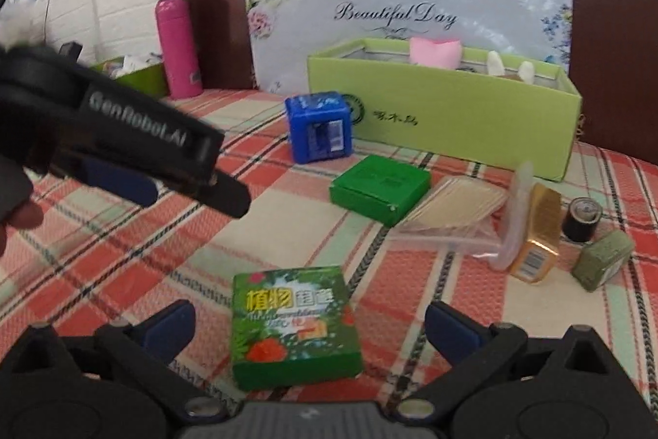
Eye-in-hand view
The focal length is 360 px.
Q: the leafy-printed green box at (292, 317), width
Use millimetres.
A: 59 millimetres
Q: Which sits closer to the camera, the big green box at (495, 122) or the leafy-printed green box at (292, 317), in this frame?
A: the leafy-printed green box
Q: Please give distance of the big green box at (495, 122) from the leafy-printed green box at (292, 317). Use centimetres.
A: 25.8 centimetres
